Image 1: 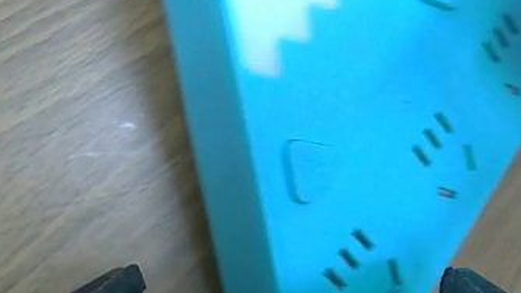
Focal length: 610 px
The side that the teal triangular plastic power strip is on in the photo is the right.
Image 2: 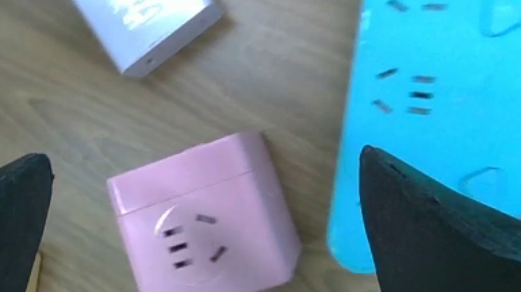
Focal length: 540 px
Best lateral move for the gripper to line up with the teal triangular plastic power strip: right.
